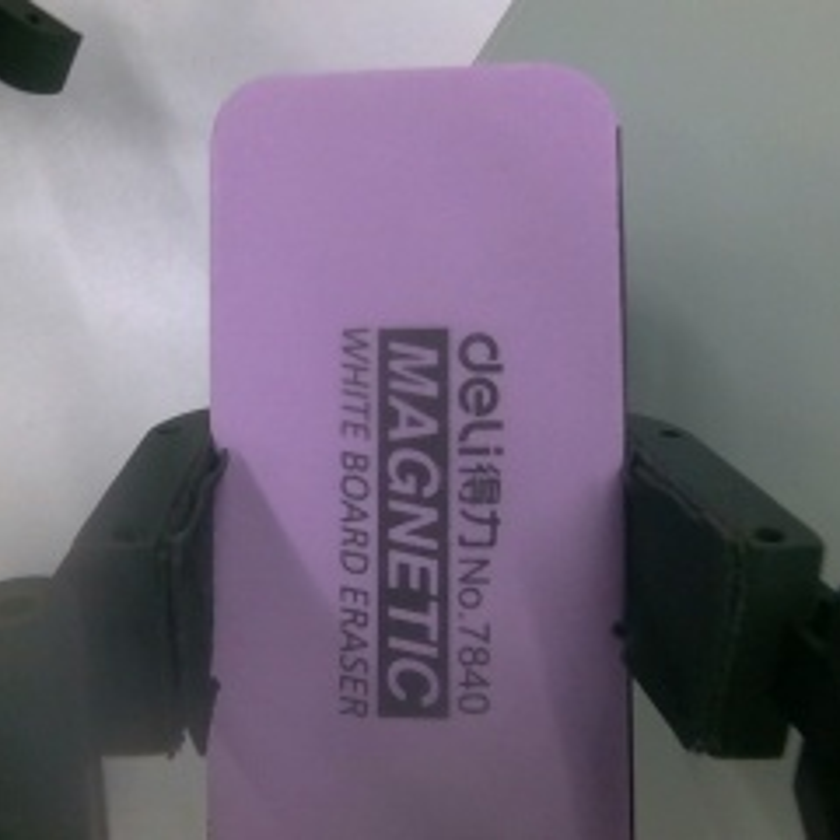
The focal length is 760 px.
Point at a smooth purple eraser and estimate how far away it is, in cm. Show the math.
Pixel: (421, 708)
Endpoints: (229, 453), (621, 453)
Size in the image = 621 − 229 = 392 px
Real size ≈ 4.4 cm
Depth = focal length × real size ÷ size in the image = 760 × 4.4 ÷ 392 = 8.5 cm
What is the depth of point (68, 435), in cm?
21.6
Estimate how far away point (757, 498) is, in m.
0.074
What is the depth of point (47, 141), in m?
0.274
